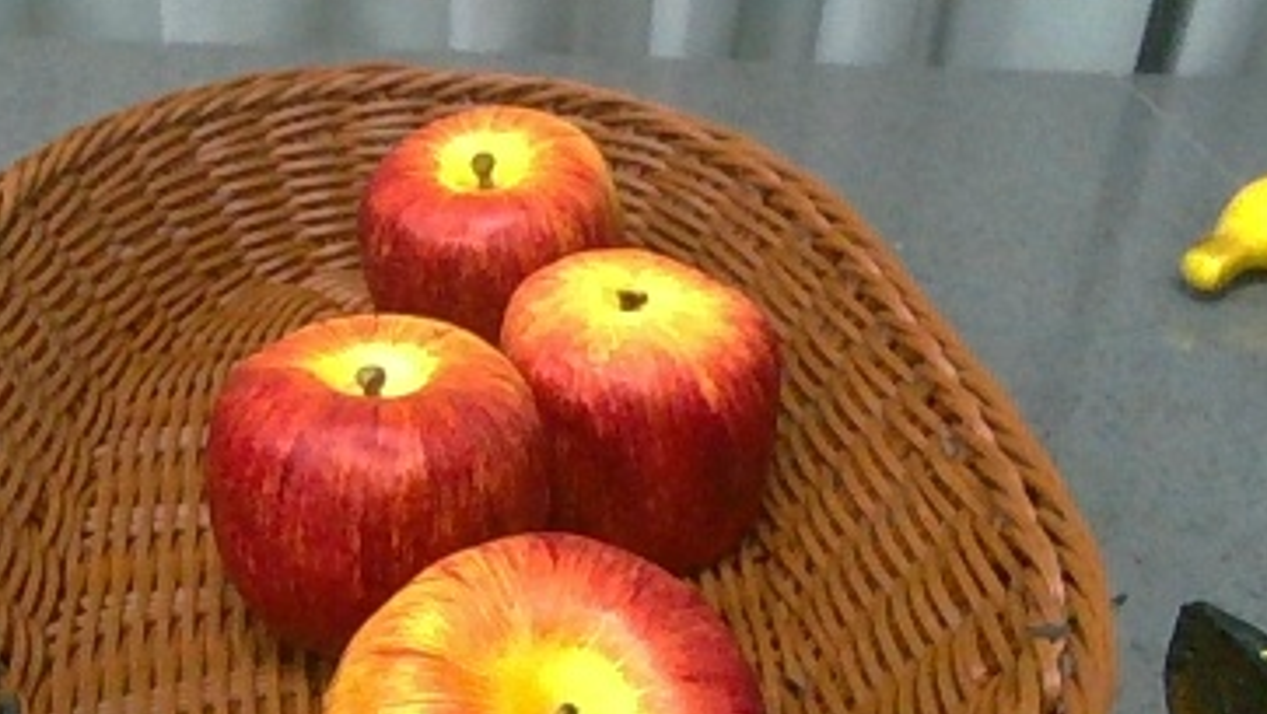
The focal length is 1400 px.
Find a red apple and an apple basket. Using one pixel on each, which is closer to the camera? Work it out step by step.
Red apple: at (376, 442), depth ≈ 26.0 cm
Apple basket: at (1, 449), depth ≈ 32.4 cm
Depths: 26.0 < 32.4
Answer: red apple
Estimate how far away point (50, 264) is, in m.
0.377
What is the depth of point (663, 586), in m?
0.223
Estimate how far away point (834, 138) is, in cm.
60.2
